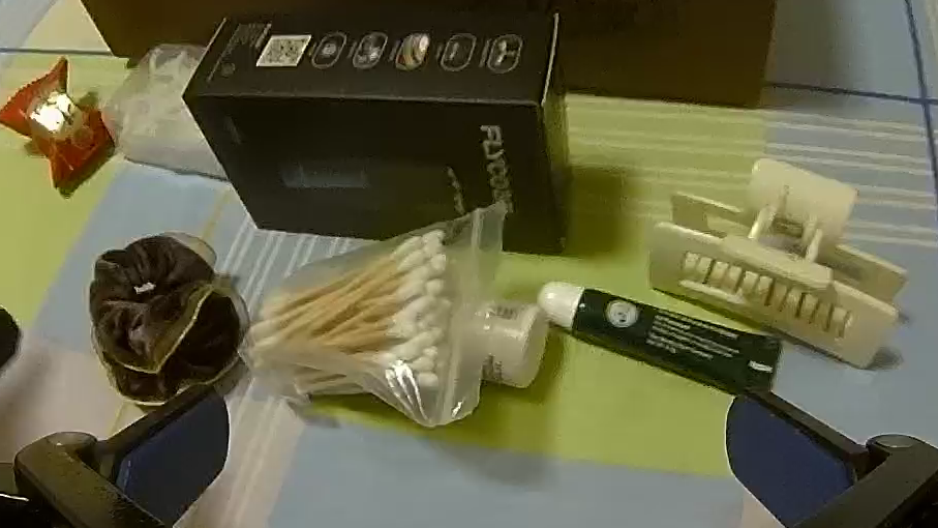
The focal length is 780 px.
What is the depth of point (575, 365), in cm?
25.5
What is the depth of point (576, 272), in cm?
27.9
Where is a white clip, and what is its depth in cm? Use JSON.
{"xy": [775, 265], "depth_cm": 22.0}
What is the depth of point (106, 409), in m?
0.268
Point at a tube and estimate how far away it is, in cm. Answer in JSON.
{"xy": [728, 358], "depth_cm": 24.0}
